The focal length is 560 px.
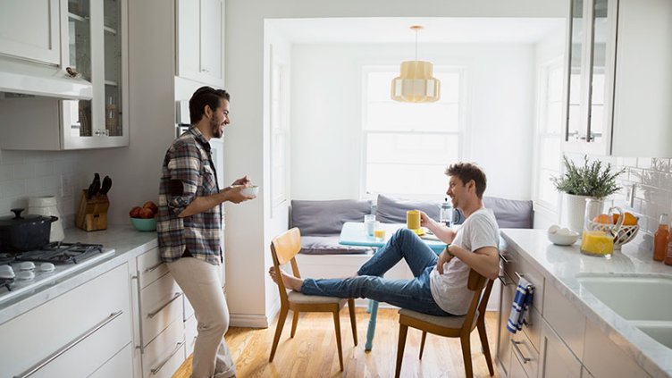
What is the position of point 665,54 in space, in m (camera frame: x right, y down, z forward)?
(1.40, -0.57, 2.37)

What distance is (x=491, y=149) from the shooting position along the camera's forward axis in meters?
5.12

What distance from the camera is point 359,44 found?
5.12m

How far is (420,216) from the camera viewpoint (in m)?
3.57

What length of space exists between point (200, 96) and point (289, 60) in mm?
2326

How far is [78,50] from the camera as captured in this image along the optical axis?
2639 millimetres

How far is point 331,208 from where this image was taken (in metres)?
5.13

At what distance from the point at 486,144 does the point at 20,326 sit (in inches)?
165

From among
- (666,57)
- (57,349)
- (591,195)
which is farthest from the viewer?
(591,195)

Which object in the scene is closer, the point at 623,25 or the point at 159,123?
the point at 623,25

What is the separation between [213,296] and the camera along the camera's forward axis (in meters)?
2.78

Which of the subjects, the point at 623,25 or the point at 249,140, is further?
the point at 249,140

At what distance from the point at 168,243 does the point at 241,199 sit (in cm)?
42

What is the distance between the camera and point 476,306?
288cm

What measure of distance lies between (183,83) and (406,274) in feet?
7.85

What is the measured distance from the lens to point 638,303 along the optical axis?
2168mm

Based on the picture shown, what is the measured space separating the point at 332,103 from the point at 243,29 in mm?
1473

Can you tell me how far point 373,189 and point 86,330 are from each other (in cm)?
351

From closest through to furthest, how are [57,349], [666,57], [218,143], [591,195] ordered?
[57,349]
[666,57]
[591,195]
[218,143]

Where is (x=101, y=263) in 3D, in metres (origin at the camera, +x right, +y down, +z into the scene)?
(-0.99, 0.31, 2.35)

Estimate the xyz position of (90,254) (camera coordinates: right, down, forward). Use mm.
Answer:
(-1035, 275, 2355)

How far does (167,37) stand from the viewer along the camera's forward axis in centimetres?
310

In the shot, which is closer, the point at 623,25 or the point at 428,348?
the point at 623,25
